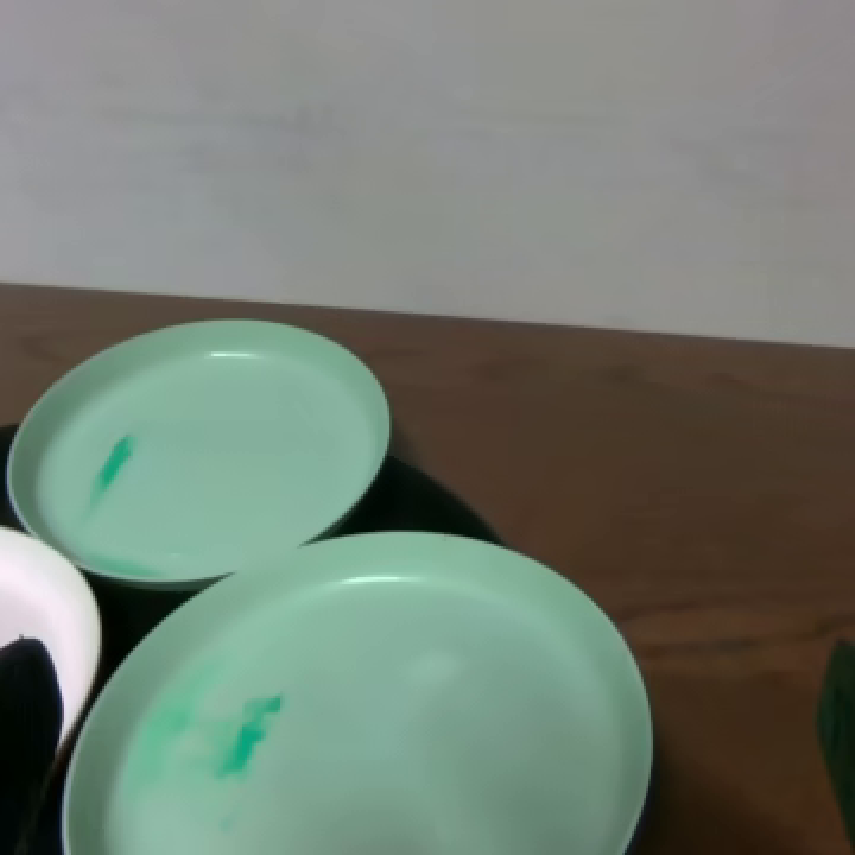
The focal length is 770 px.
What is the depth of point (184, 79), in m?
0.538
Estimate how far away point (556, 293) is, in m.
0.599
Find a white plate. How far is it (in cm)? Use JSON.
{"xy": [381, 701], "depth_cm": 28.1}
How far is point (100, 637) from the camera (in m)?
0.284
